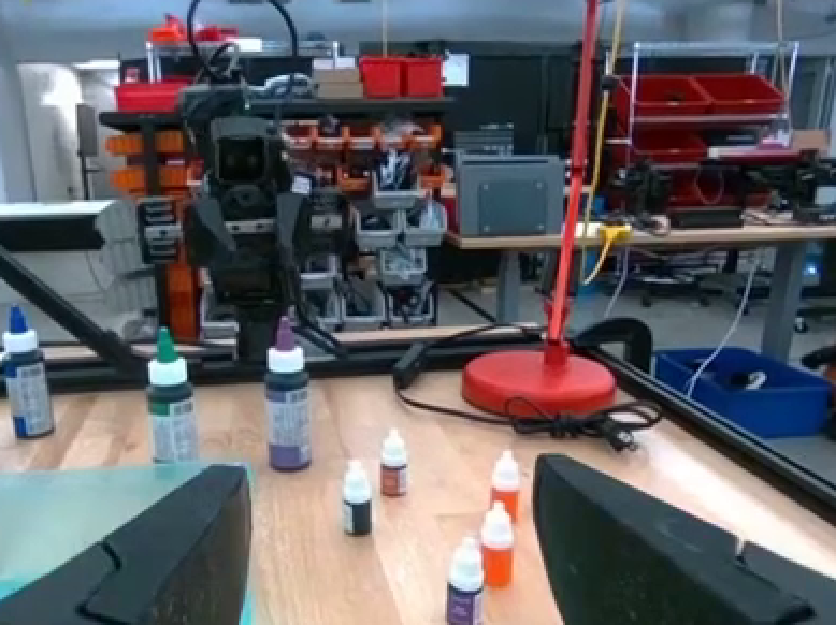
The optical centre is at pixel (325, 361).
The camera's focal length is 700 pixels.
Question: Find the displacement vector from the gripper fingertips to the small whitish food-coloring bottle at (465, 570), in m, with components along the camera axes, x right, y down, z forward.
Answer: 0.059, 0.088, 0.247

